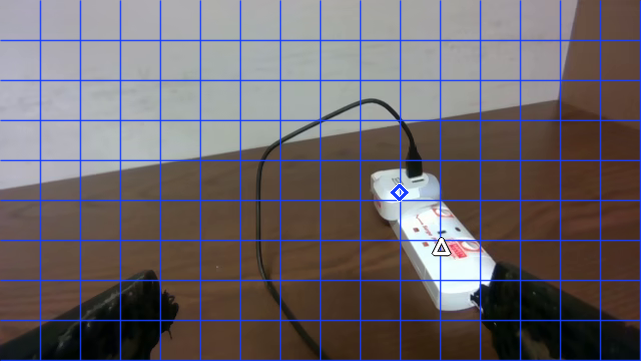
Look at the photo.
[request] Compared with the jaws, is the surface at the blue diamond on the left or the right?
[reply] right
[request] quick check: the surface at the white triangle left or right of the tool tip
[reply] right
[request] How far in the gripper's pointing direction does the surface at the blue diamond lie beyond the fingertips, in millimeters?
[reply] around 237mm
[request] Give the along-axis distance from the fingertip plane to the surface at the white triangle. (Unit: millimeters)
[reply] around 180mm
